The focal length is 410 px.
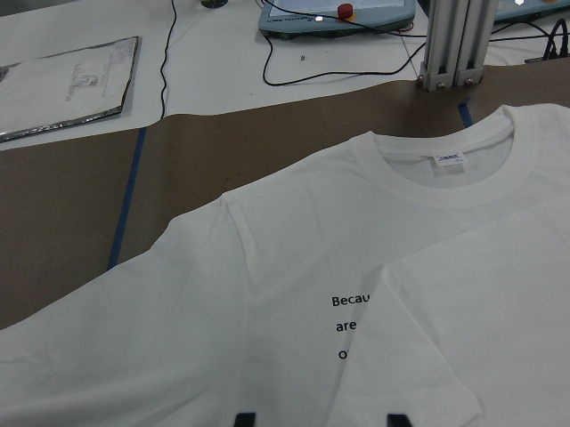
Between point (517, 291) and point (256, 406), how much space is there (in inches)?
9.17

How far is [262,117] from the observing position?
52.8cm

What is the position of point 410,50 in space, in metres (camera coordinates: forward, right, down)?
(0.730, 0.220, -0.288)

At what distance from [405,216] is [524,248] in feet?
0.346

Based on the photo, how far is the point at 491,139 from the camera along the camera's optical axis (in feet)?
1.455

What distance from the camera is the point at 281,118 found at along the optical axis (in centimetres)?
52.0

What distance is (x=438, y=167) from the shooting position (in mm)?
433

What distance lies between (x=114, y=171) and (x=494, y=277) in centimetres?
43.8

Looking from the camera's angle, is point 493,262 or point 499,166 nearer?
point 493,262

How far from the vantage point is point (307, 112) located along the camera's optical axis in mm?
519

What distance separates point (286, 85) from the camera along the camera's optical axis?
729 millimetres

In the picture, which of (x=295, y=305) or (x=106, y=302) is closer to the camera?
(x=295, y=305)

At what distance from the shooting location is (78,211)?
482 mm

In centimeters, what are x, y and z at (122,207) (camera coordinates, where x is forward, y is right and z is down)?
(47.4, -18.8, -0.5)

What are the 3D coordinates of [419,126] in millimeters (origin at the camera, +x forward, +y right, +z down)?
(473, 152, -98)

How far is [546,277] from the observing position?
345mm

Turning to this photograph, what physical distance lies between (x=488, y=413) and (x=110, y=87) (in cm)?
81.1

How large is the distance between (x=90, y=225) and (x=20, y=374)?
163 mm

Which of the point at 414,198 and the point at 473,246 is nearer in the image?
the point at 473,246

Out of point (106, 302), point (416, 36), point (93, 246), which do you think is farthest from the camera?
point (416, 36)

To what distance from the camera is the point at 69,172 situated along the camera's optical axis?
527 mm

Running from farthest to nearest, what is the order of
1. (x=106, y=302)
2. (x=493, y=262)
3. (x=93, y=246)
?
(x=93, y=246), (x=106, y=302), (x=493, y=262)

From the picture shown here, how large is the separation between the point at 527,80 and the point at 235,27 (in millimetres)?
600
